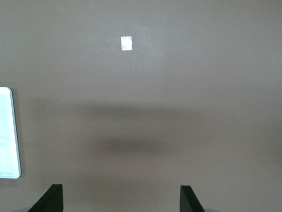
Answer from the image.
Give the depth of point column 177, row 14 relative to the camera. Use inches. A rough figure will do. 18 in
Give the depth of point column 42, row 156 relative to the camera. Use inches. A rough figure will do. 20 in
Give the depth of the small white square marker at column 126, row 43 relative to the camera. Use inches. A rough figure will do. 18 in
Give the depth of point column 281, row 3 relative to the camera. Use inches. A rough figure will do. 18 in
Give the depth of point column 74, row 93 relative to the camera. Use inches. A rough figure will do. 19 in
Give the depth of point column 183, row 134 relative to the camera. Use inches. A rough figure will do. 20 in
